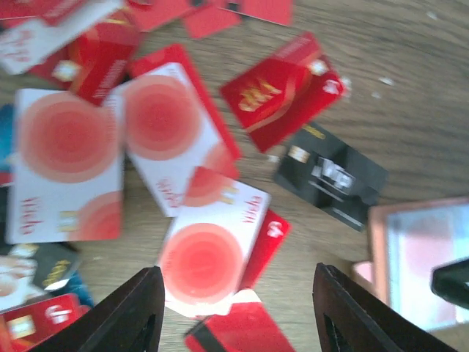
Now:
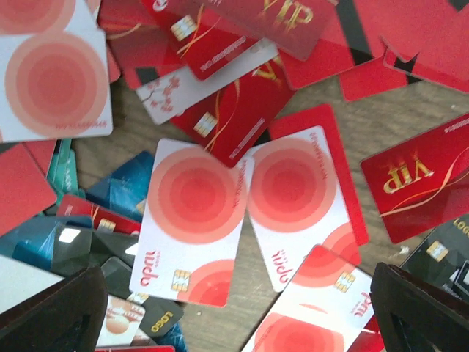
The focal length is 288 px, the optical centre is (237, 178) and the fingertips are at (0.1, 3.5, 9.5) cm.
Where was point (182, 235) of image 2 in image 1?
[61, 177]
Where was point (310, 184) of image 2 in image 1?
[177, 113]
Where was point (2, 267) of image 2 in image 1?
out of view
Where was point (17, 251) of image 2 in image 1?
out of view
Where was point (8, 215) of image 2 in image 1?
out of view
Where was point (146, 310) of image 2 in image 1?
[37, 263]
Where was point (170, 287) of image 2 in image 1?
[57, 230]
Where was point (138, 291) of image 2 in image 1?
[20, 241]
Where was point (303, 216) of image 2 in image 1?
[177, 142]
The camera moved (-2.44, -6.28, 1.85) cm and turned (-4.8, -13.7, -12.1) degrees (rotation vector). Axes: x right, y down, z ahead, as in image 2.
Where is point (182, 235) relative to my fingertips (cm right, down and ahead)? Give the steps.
Match in image 1: (61, 177)
Lens distortion: small
With the camera's turn undone = (61, 177) rotated by (4.8, 13.7, 12.1) degrees = (149, 128)
Shift in y = 128 - 235 = -107 px
Pixels from centre = 128 - 178 = -50 px
Depth = (focal length × move down - pixels from centre × move ahead) / shift = (288 × (-6.28) - (-50) × 1.85) / (-107) = (-1808.64 - (-92.5)) / (-107) = -1716.14 / (-107) = 16.0 cm
Right of the camera = (x - centre x) × depth / focal length = (182 - 237) × 16.0 / 288 = -3.1 cm
Down from the camera = (y - centre y) × depth / focal length = (235 - 178) × 16.0 / 288 = 3.2 cm
From the fingertips = (right, down, depth) - fingertips = (-3.1, 3.2, 16.0) - (0.1, 3.5, 9.5) = (-3.2, -0.3, 6.5) cm
If I closed now, would that point be between the fingertips? no
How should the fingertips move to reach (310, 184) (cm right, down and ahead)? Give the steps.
Match in image 1: (177, 113)
Lens distortion: small
With the camera's turn undone = (177, 113) rotated by (4.8, 13.7, 12.1) degrees = (263, 84)
Shift in y = 84 - 184 = -100 px
Pixels from centre = 84 - 178 = -94 px
Depth = (focal length × move down - pixels from centre × move ahead) / shift = (288 × (-6.28) - (-94) × 1.85) / (-100) = (-1808.64 - (-173.9)) / (-100) = -1634.74 / (-100) = 16.3 cm
Right of the camera = (x - centre x) × depth / focal length = (310 - 237) × 16.3 / 288 = 4.1 cm
Down from the camera = (y - centre y) × depth / focal length = (184 - 178) × 16.3 / 288 = 0.3 cm
From the fingertips = (right, down, depth) - fingertips = (4.1, 0.3, 16.3) - (0.1, 3.5, 9.5) = (4.0, -3.2, 6.8) cm
If I closed now, would that point be between the fingertips? no
